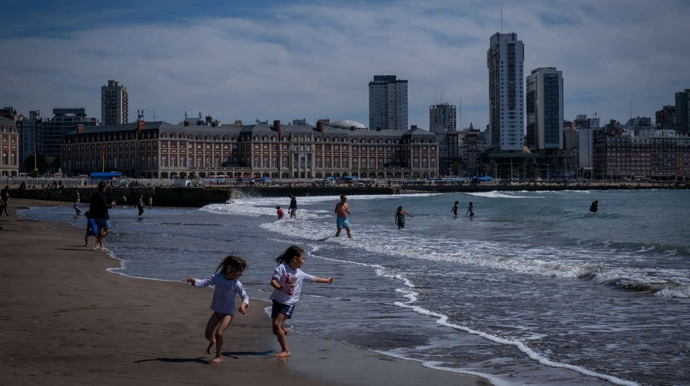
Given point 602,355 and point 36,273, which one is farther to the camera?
point 36,273

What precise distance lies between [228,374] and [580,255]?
14.0 m

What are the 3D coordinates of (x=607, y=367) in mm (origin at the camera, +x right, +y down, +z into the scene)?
(2719, 1805, 7531)

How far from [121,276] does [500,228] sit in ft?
66.4

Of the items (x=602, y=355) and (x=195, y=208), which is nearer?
(x=602, y=355)

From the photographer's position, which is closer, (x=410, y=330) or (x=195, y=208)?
(x=410, y=330)

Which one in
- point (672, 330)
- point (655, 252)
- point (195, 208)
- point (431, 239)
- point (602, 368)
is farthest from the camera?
point (195, 208)

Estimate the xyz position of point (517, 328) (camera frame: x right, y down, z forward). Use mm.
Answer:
(2236, 1763, 9430)

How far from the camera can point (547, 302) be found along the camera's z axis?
37.6 ft

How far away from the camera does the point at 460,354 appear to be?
26.4ft

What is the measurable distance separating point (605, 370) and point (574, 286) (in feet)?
20.0

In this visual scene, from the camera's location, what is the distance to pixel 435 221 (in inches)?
1463

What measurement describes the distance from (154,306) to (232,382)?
13.2ft

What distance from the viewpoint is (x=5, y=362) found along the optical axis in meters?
6.69

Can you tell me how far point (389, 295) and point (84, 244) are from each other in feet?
39.4

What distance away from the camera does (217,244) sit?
22141mm

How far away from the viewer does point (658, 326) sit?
9.42m

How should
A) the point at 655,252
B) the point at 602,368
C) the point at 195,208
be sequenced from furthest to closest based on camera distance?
the point at 195,208 > the point at 655,252 > the point at 602,368

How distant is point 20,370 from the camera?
253 inches

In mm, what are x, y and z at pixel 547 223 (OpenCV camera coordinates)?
(9647, 1450, 34625)

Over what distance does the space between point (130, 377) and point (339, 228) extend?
17.5 meters

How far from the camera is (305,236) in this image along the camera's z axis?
2608cm

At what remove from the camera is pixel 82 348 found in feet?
24.5
